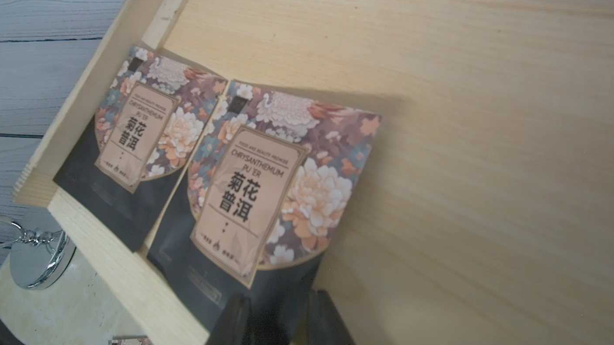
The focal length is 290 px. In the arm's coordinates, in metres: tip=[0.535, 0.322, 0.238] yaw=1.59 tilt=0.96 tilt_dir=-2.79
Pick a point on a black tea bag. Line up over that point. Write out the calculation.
Black tea bag: at (257, 186)
Where the gripper would land: (282, 297)
Offset right in the picture ≈ -0.010 m
Offset up in the picture ≈ 0.034 m
Picture right, in the arm's axes = (cos(yaw), sin(yaw)) = (cos(1.59), sin(1.59)) = (-0.019, 1.000)
Picture up, in the arm's axes = (-sin(yaw), cos(yaw)) = (-1.000, -0.019)
Move = offset right × picture right + offset up × picture up = -0.010 × (-0.019, 1.000) + 0.034 × (-1.000, -0.019) = (-0.034, -0.011) m
Target = tip + move = (0.535, 0.322) + (-0.034, -0.011) = (0.501, 0.311) m
Distance to move = √((-0.034)² + (-0.011)²) = 0.036 m
Already lined up (within 0.02 m)? 0.036 ≥ 0.02, so no
